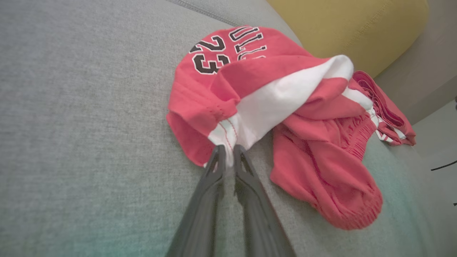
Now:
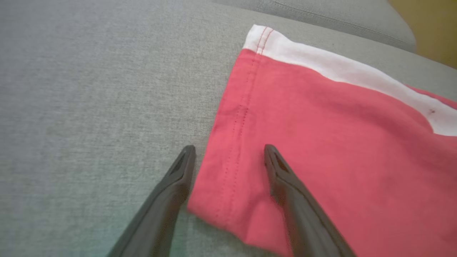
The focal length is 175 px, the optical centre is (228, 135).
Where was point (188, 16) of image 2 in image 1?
out of view
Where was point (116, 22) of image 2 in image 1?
out of view
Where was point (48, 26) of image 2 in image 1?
out of view
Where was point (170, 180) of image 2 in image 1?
on the gripper
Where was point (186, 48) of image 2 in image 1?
out of view
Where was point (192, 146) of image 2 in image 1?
moved
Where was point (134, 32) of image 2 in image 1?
out of view
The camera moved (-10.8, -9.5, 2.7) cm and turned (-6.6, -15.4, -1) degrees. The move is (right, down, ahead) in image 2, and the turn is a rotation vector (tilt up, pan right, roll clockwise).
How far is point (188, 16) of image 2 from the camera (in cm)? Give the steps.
Same point in image 1: out of view, so can't triangulate
Estimated depth ≈ 18.0 cm
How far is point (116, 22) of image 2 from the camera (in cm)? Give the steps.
Same point in image 1: out of view, so can't triangulate
Estimated depth ≈ 15.1 cm
